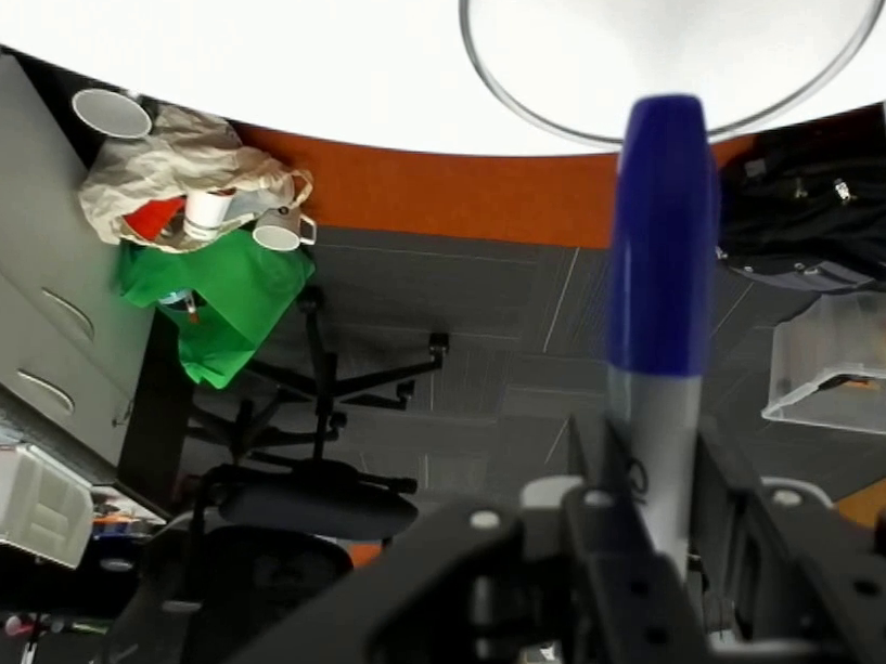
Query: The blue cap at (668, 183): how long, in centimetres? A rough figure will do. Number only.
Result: 5
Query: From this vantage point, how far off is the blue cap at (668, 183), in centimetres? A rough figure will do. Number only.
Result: 13
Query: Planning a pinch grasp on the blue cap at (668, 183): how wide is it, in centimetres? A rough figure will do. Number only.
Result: 2
